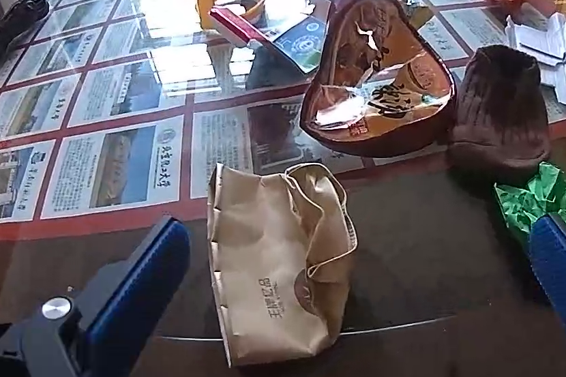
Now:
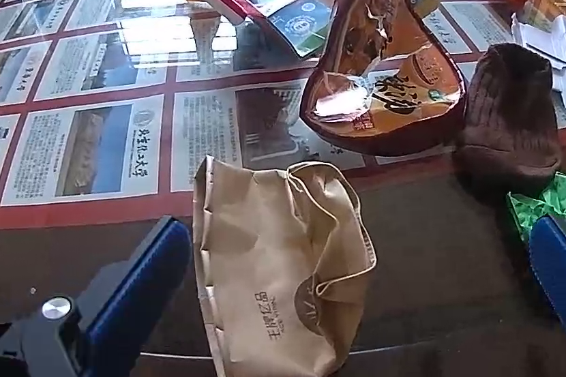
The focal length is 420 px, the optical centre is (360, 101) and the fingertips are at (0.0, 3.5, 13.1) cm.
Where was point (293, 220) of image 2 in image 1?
[292, 216]
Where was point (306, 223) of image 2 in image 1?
[301, 216]
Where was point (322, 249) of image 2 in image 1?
[312, 237]
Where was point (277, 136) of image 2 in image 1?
[285, 145]
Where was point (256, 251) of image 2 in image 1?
[261, 243]
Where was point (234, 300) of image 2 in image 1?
[238, 283]
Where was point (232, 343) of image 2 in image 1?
[234, 318]
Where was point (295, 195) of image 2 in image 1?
[292, 193]
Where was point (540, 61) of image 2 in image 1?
[528, 59]
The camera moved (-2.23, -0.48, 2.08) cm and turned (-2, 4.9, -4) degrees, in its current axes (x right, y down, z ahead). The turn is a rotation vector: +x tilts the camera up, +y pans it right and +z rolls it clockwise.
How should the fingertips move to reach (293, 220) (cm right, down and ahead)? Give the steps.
Match in image 1: (292, 216)
Lens distortion: small
Without the rotation = (292, 216) rotated by (2, -4.9, 4) degrees = (248, 196)
Parallax in x = 248 - 293 = -45 px
Pixels from centre = 248 - 360 = -112 px
Depth = (focal length * move right - pixels from centre * move ahead) / parallax = (420 * (-2.23) - (-112) * 2.08) / (-45) = (-936.6 - (-232.96)) / (-45) = -703.64 / (-45) = 15.6 cm
Right of the camera ~ -2.6 cm
Down from the camera ~ 4.6 cm
From the fingertips = (right, down, depth) - fingertips = (-2.6, 4.6, 15.6) - (0.0, 3.5, 13.1) = (-2.6, 1.1, 2.5) cm
Between the fingers? no
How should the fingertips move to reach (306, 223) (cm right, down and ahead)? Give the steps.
Match in image 1: (301, 216)
Lens distortion: small
Without the rotation = (301, 216) rotated by (2, -4.9, 4) degrees = (257, 196)
Parallax in x = 257 - 306 = -49 px
Pixels from centre = 257 - 360 = -103 px
Depth = (focal length * move right - pixels from centre * move ahead) / parallax = (420 * (-2.23) - (-103) * 2.08) / (-49) = (-936.6 - (-214.24)) / (-49) = -722.36 / (-49) = 14.7 cm
Right of the camera ~ -2.0 cm
Down from the camera ~ 4.5 cm
From the fingertips = (right, down, depth) - fingertips = (-2.0, 4.5, 14.7) - (0.0, 3.5, 13.1) = (-2.0, 1.0, 1.6) cm
Between the fingers? maybe
